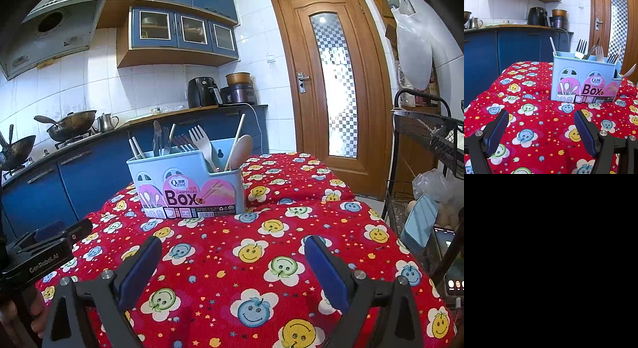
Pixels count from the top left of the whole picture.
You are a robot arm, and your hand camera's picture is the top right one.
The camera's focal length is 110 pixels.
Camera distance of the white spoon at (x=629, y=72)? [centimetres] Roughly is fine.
22cm

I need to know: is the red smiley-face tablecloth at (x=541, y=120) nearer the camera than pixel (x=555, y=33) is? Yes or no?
yes

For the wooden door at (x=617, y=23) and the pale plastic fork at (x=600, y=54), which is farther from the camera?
the wooden door

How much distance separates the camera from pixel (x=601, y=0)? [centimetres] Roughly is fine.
106cm

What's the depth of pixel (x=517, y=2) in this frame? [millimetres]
1063mm

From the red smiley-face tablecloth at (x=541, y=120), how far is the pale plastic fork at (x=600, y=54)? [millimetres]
225mm

